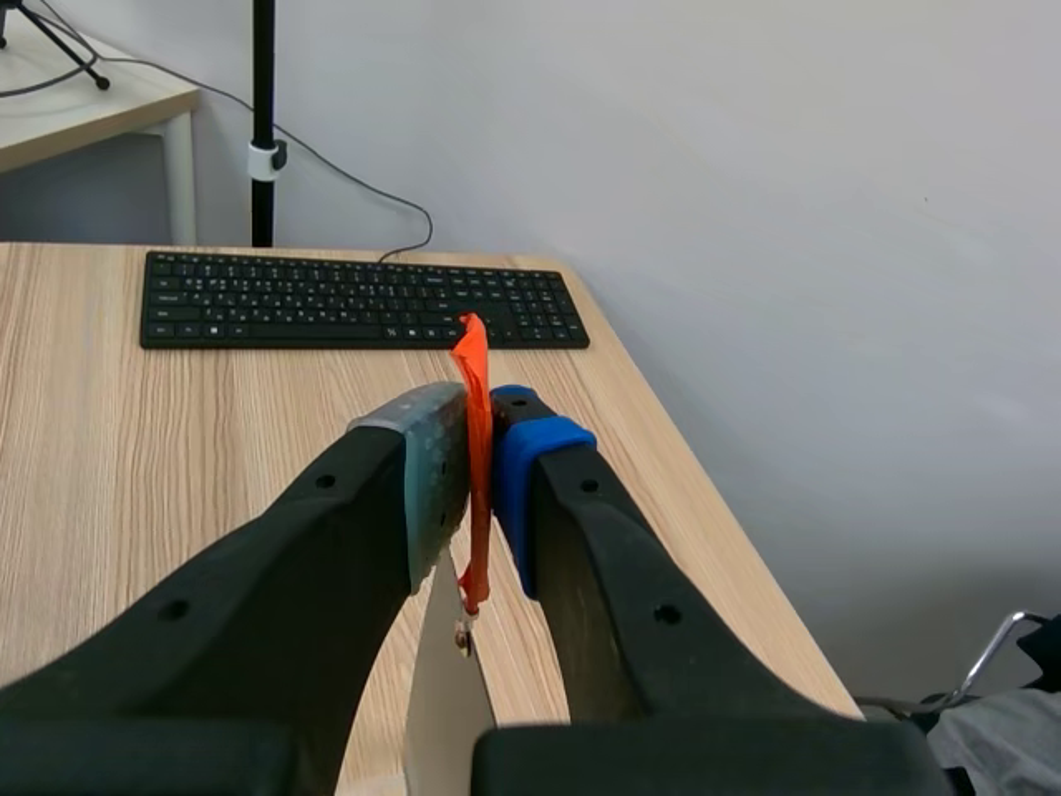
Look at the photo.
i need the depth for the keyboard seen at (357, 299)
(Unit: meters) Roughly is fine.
roughly 0.61 m

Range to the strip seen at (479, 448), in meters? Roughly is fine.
roughly 0.12 m

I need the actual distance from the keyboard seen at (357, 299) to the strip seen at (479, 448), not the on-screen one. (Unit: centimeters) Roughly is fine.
roughly 52 cm

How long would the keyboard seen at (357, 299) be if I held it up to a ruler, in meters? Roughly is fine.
roughly 0.41 m

